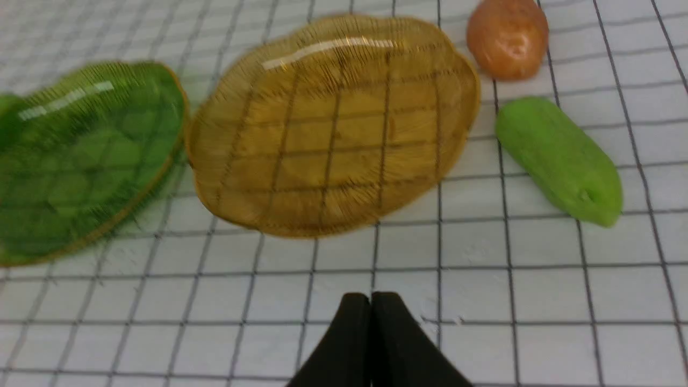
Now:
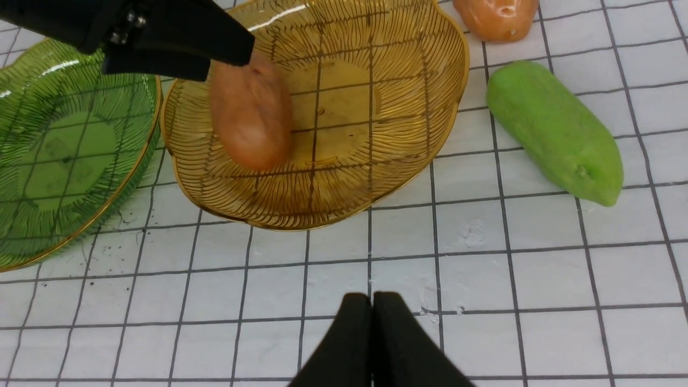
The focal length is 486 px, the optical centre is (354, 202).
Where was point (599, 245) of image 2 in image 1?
[597, 265]
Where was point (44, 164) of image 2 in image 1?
[68, 174]
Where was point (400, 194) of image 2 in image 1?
[408, 211]
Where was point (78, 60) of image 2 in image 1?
[112, 85]
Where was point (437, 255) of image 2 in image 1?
[440, 268]
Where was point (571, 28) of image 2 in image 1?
[574, 72]
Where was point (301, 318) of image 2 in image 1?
[303, 322]
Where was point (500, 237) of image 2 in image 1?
[502, 255]
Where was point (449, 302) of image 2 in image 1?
[449, 312]
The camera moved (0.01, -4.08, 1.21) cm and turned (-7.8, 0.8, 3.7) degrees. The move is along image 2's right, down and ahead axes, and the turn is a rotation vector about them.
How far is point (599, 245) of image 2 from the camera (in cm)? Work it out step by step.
In image 1: (597, 265)
Lens distortion: small
With the camera's turn undone = (597, 265) rotated by (7.8, -0.8, -3.7) degrees = (589, 183)
Disparity in y = 183 − 245 = -62 px
Pixels from centre = 183 − 202 = -19 px
Depth = (focal length × move down − pixels from centre × move ahead) ÷ disparity = (486 × (-4.08) − (-19) × 1.21) ÷ (-62) = (-1982.88 − (-22.99)) ÷ (-62) = -1959.89 ÷ (-62) = 31.6 cm
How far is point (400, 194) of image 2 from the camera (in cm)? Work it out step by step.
In image 1: (408, 211)
Lens distortion: small
With the camera's turn undone = (408, 211) rotated by (7.8, -0.8, -3.7) degrees = (400, 141)
Disparity in y = 141 − 194 = -53 px
Pixels from centre = 141 − 202 = -61 px
Depth = (focal length × move down − pixels from centre × move ahead) ÷ disparity = (486 × (-4.08) − (-61) × 1.21) ÷ (-53) = (-1982.88 − (-73.81)) ÷ (-53) = -1909.07 ÷ (-53) = 36.0 cm
